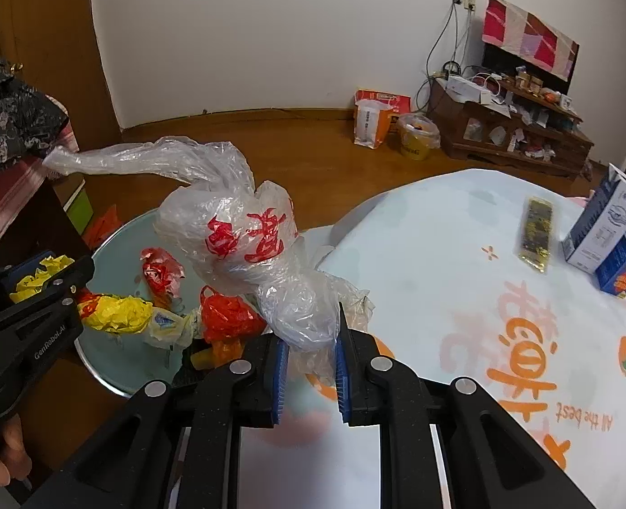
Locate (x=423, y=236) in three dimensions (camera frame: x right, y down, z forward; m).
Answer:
(0.104, -0.016, 0.248)

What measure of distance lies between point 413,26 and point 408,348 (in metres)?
1.929

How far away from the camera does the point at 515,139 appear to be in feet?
4.574

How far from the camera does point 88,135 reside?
1.307m

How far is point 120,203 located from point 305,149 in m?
1.103

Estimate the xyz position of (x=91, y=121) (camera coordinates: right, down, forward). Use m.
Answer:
(-1.527, -0.906, 1.307)

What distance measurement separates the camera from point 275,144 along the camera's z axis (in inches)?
62.33

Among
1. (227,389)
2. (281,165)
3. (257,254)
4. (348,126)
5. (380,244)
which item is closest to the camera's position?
(227,389)

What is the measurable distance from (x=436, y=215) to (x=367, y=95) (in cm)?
163.5

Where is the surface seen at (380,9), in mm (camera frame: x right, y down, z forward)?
(432, -1491, 1178)

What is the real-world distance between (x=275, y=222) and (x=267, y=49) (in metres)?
1.878

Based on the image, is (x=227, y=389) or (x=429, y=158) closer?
(x=227, y=389)

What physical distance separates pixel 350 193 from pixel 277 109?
977mm

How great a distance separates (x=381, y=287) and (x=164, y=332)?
9.78 inches

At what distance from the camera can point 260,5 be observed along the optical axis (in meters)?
1.169

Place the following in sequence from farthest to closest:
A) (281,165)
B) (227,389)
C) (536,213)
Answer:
(281,165) → (536,213) → (227,389)

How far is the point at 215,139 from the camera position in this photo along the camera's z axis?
64.57 inches

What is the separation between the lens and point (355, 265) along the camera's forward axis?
225mm

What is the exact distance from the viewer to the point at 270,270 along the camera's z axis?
9.8cm

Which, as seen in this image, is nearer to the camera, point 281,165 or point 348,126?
point 281,165

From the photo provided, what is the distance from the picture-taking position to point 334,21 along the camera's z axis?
127.3cm

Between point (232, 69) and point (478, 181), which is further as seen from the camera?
point (232, 69)

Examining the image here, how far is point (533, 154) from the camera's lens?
1.455 m
